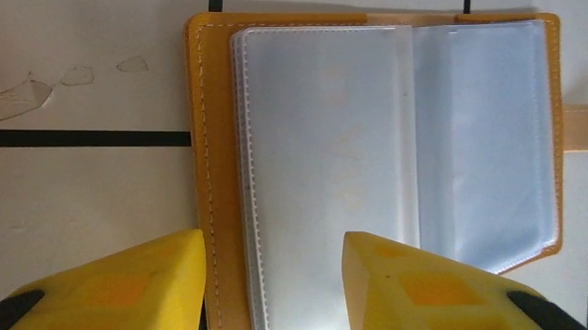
Question: Sideways move to line up with the card holder near (391, 132), please.
Answer: 0.04 metres to the right.

Question: Do we move right or left to line up with the stitched tan cover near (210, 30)?
Answer: Left.

Question: Forward distance along the approach axis, fingertips to the card holder near (391, 132)?
Answer: 0.04 metres.

Question: Along the gripper's pointing direction, would the stitched tan cover lie beyond a 0.066 metres advance? Return a boolean.
Answer: False

